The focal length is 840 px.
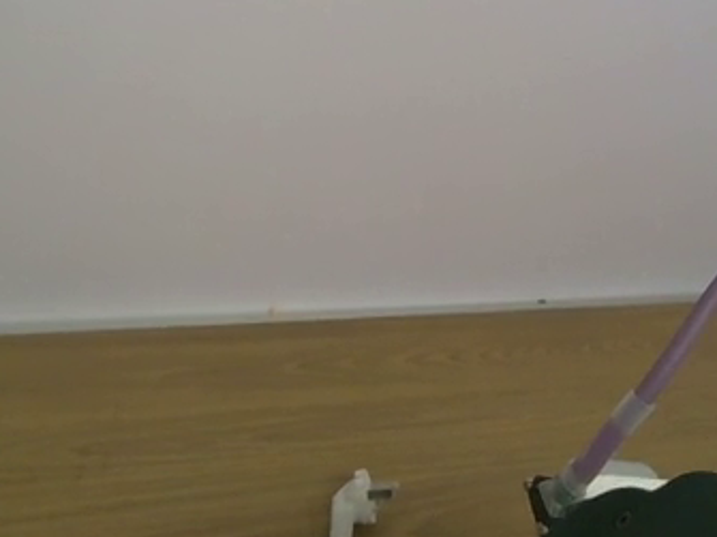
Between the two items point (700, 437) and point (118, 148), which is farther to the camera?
point (700, 437)

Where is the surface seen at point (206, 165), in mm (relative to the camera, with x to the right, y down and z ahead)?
(-117, -80, 644)

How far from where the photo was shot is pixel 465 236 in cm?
75.7

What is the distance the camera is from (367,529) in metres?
0.532

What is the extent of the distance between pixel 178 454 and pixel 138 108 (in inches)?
9.65

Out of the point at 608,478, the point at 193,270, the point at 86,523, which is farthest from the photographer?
the point at 193,270

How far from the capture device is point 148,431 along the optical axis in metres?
0.571

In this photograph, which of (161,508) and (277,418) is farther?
(277,418)

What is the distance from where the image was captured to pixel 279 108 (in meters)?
0.635

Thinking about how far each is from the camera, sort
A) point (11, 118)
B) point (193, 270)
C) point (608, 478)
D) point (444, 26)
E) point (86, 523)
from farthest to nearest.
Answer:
point (193, 270)
point (444, 26)
point (11, 118)
point (86, 523)
point (608, 478)

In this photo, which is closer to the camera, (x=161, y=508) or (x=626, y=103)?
(x=161, y=508)

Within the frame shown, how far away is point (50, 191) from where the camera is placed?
61.8 centimetres

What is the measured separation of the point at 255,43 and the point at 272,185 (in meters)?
0.118

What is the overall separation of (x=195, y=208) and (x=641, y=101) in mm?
398

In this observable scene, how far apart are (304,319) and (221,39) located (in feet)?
0.846

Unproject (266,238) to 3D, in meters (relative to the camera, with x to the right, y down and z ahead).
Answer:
(-0.076, -0.026, 0.696)

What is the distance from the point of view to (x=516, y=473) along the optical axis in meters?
0.595

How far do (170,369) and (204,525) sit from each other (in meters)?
0.147

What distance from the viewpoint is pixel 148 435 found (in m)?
0.567

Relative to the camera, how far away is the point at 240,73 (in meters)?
0.610

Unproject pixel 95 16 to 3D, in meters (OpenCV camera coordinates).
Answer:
(-0.179, -0.171, 0.558)

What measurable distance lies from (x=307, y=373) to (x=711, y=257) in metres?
0.469

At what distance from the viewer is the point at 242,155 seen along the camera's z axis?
25.49 inches
